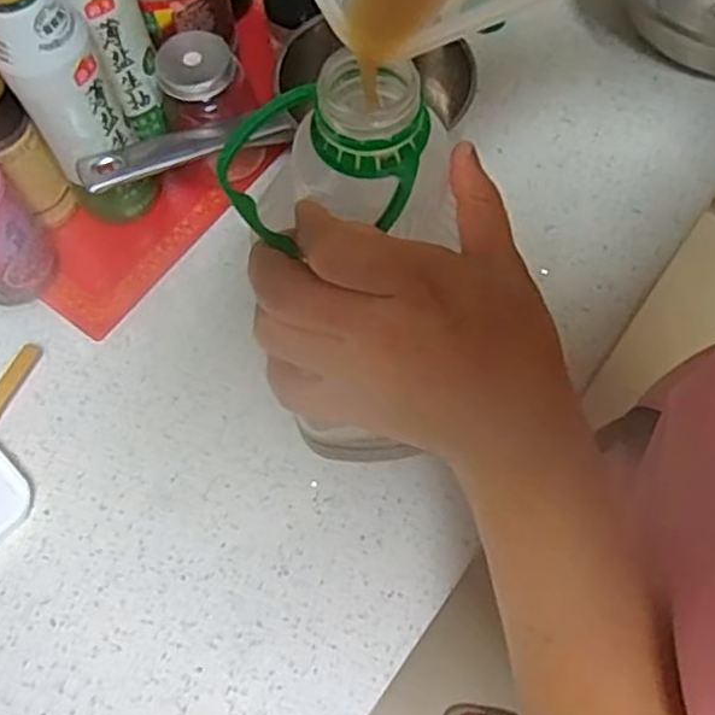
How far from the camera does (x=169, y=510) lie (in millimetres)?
507

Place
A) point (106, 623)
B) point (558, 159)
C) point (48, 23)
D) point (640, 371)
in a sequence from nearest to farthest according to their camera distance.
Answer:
point (48, 23) < point (106, 623) < point (558, 159) < point (640, 371)

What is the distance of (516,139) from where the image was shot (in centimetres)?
61.5

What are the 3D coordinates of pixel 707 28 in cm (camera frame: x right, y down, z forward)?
(31.6, -29.8, 67.3)

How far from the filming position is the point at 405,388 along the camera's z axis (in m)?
0.300

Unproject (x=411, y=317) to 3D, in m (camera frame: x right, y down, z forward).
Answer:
(0.020, -0.015, 0.281)

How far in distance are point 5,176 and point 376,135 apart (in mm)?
356

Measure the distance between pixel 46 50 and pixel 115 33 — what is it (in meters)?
0.082

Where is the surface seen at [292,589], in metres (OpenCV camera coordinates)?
(-0.041, 0.146, 0.482)

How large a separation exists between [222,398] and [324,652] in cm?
18.4

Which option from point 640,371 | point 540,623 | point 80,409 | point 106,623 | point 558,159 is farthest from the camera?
point 640,371

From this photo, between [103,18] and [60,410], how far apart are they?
0.267m

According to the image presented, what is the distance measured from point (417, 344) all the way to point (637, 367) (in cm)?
137.2

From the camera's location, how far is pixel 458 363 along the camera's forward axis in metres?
0.285

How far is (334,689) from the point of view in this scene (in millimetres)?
457

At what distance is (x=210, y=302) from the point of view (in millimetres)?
572

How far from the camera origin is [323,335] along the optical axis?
29.1 centimetres

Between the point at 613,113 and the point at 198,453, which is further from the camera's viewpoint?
the point at 613,113

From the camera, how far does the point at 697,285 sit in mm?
1552

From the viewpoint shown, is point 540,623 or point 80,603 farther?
point 80,603

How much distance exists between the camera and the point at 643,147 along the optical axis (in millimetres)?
609

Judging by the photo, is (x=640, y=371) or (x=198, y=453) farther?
(x=640, y=371)

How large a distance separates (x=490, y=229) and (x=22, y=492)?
0.372 metres
